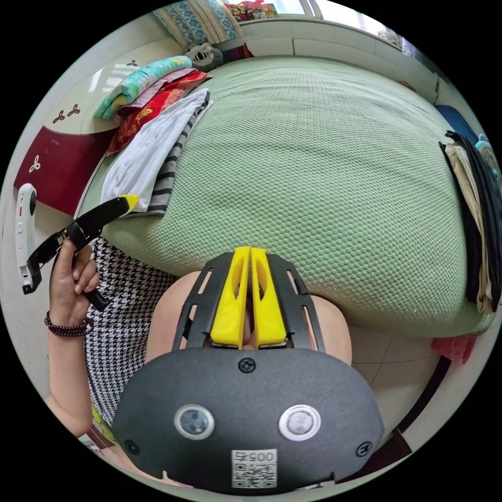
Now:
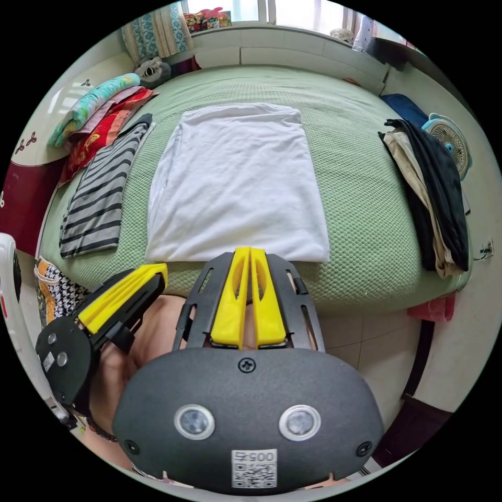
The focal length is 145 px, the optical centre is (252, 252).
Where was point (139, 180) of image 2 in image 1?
[195, 152]
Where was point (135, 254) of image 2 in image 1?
[182, 224]
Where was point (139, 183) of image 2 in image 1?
[196, 155]
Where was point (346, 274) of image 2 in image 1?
[403, 285]
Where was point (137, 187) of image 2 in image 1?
[193, 158]
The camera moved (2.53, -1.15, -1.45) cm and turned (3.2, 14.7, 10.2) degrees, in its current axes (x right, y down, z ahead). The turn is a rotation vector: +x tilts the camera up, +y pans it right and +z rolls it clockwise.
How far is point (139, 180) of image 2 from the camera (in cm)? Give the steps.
In image 1: (195, 152)
Lens distortion: too large to triangulate
Estimated depth ≈ 21.3 cm
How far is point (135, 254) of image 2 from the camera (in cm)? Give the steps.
In image 1: (182, 224)
Lens distortion: too large to triangulate
Estimated depth ≈ 19.4 cm
